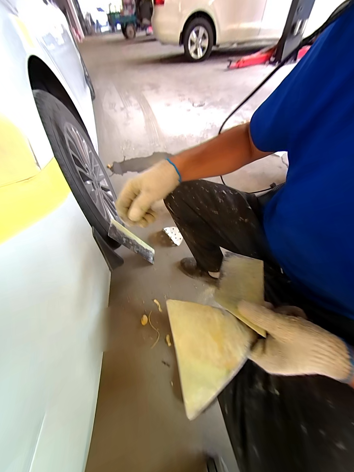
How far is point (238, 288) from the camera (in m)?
0.266
